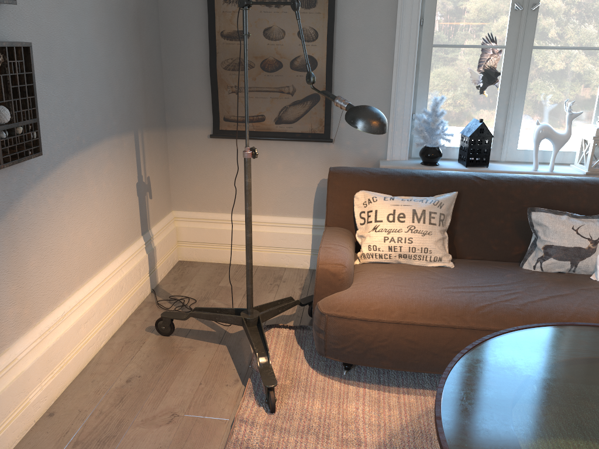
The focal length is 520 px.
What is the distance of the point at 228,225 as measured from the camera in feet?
11.6

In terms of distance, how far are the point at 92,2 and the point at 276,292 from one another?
185cm

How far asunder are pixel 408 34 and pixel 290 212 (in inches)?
52.2

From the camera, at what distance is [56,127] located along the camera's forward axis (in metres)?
2.18

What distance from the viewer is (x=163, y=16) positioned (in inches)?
125

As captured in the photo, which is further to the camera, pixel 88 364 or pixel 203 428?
pixel 88 364

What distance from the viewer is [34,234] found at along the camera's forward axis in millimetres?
2077

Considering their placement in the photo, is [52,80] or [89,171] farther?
[89,171]

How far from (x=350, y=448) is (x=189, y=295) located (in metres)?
1.52

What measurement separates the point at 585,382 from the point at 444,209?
3.72ft

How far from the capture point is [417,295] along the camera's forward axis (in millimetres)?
2242

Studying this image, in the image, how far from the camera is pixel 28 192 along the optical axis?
2024mm

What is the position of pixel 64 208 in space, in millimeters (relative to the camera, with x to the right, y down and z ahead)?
(-1031, -56, 2270)

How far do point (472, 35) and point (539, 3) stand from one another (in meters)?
0.38

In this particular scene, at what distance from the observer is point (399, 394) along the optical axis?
2.27 m

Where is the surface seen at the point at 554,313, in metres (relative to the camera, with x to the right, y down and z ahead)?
(1.05, 0.38, 2.14)

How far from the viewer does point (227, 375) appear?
2.40 m

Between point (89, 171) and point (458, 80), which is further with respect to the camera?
point (458, 80)

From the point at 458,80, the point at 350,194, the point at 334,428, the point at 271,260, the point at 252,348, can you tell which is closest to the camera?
the point at 334,428

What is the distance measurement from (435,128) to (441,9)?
2.25 ft

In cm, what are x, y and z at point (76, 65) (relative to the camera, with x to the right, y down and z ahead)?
(-99, -69, 231)

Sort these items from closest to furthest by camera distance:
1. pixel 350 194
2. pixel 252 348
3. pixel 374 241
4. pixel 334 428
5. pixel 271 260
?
1. pixel 334 428
2. pixel 252 348
3. pixel 374 241
4. pixel 350 194
5. pixel 271 260

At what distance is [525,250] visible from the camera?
2672 mm
